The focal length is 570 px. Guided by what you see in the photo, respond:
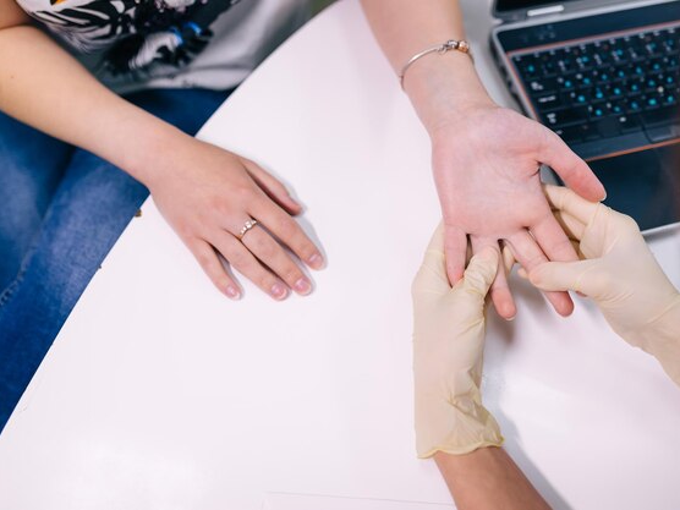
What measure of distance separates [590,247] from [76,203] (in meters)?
0.64

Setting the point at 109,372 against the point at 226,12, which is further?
the point at 226,12

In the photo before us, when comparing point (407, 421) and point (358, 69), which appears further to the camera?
point (358, 69)

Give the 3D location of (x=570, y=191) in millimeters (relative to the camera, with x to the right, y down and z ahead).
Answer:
(226, -62, 557)

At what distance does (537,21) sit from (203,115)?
18.6 inches

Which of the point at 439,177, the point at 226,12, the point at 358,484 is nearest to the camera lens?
the point at 358,484

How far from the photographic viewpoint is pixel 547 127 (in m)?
0.59

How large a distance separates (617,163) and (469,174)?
6.2 inches

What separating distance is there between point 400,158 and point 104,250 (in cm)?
41

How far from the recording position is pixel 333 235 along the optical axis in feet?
1.90

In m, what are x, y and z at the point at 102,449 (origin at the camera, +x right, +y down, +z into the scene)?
(-0.21, 0.17, 0.50)

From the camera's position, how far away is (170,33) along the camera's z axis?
0.75 metres

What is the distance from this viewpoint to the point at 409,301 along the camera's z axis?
0.54 metres

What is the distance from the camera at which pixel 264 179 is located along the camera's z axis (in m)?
0.60

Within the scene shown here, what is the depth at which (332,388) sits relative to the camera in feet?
1.66

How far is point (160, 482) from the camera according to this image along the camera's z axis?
0.48 meters

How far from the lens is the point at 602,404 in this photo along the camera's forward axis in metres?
0.50

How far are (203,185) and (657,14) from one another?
0.56m

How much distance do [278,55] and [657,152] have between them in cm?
43

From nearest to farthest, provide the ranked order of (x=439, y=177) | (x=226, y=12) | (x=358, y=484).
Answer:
1. (x=358, y=484)
2. (x=439, y=177)
3. (x=226, y=12)

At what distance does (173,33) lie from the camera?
2.45ft

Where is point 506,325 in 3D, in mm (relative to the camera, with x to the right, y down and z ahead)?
(158, 67, 536)

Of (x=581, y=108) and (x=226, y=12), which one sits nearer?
(x=581, y=108)
